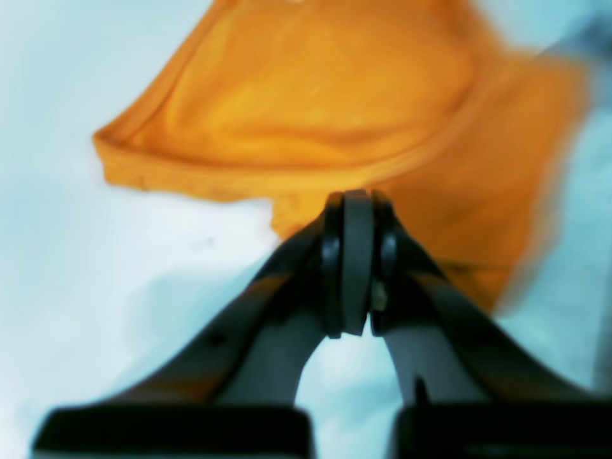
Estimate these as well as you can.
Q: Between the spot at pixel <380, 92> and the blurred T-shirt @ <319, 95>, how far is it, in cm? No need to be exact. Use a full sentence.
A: In the real scene, the blurred T-shirt @ <319, 95> and the spot at pixel <380, 92> are separated by 4 centimeters, point to point.
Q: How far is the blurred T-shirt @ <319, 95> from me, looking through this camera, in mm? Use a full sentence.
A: Along the camera's viewing axis, the blurred T-shirt @ <319, 95> is 201 millimeters out.
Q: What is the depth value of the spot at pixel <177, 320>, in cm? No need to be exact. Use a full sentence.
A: Along the camera's viewing axis, the spot at pixel <177, 320> is 17 centimeters out.
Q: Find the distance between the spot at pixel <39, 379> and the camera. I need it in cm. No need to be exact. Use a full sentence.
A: The estimated depth of the spot at pixel <39, 379> from the camera is 16 centimeters.
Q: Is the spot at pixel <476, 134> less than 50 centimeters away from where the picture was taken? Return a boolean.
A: true
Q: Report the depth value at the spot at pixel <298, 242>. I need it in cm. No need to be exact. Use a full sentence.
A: The camera is separated from the spot at pixel <298, 242> by 10 centimeters.
